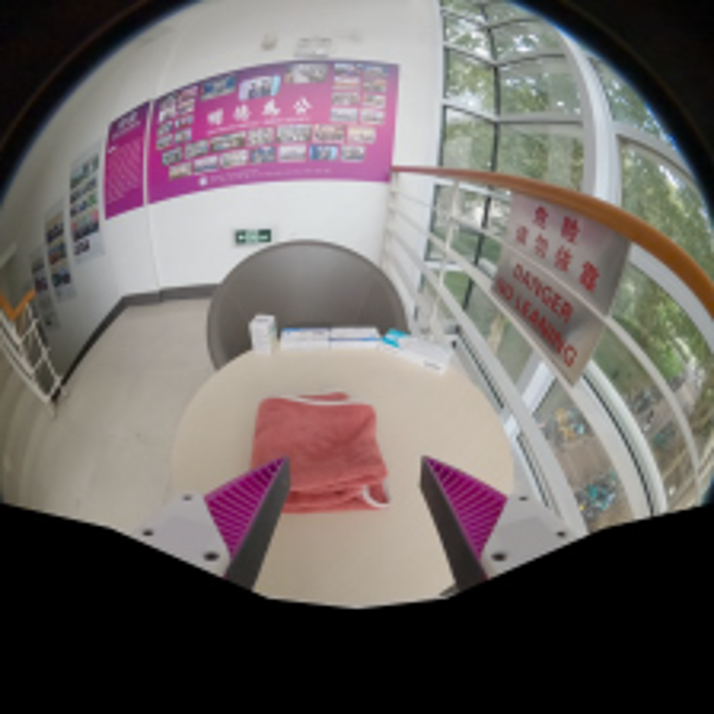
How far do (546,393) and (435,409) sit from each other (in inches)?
63.17

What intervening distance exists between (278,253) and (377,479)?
1068mm

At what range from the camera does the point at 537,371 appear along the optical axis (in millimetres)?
1412

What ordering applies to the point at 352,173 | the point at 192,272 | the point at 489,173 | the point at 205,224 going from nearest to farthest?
the point at 489,173, the point at 352,173, the point at 205,224, the point at 192,272

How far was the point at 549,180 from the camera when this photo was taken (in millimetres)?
1307

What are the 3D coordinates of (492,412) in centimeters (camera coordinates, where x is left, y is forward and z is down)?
(-26.2, 49.1, 11.0)

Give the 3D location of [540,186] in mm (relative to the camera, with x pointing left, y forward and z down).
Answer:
(-396, 415, -367)

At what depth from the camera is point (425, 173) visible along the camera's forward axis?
1.15 meters

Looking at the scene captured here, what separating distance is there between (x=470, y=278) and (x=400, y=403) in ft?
8.82

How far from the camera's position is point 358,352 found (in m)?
0.61

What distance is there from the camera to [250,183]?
6.008 ft

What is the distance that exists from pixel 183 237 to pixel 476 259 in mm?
2885

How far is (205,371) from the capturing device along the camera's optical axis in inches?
63.04

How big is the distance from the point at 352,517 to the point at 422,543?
0.10 metres

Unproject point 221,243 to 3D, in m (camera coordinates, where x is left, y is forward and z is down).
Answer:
(1.208, 2.127, -0.997)

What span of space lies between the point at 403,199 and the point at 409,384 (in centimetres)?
202.0

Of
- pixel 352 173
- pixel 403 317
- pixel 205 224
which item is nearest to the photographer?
pixel 403 317

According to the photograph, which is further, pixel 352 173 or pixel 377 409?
pixel 352 173

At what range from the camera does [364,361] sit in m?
0.59

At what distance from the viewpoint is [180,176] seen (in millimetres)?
1647

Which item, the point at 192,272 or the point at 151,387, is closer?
the point at 151,387

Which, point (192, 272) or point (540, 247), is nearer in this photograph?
point (540, 247)

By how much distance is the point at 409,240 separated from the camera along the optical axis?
226.0 cm
